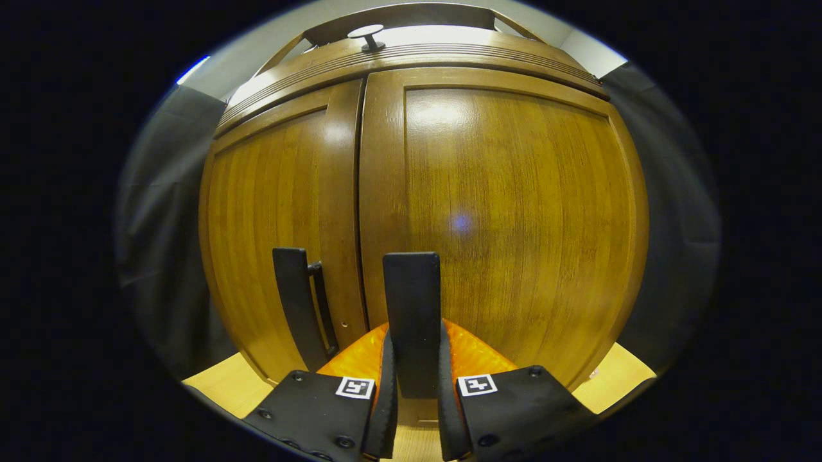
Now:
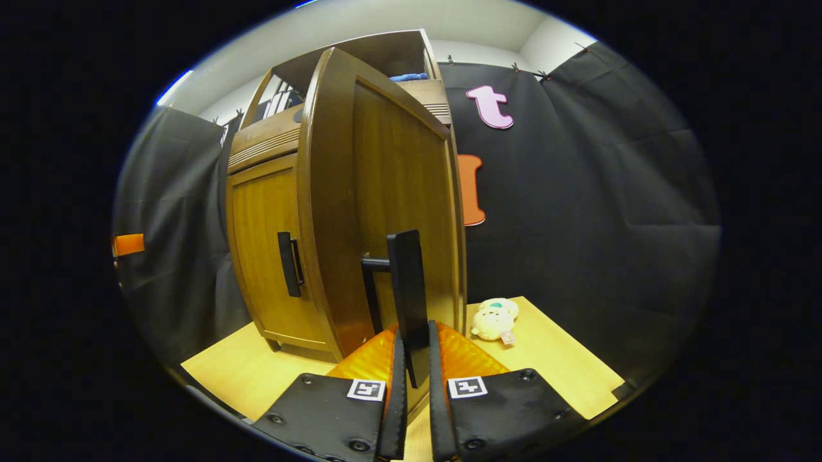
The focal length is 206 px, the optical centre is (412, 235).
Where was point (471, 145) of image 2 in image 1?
hidden
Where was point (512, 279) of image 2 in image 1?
hidden
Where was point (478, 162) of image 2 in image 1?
hidden
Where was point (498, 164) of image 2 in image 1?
hidden
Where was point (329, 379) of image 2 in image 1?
on the gripper
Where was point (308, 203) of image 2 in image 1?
moved
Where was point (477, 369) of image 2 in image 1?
on the gripper
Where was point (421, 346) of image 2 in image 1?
on the gripper
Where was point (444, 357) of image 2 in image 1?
on the gripper
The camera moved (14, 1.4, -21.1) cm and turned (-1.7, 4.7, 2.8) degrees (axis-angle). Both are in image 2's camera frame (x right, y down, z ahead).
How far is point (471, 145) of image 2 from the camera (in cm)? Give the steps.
In image 1: hidden, so can't triangulate
Depth ≈ 75.0 cm
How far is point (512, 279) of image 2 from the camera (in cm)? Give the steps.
In image 1: hidden, so can't triangulate
Depth ≈ 80.4 cm
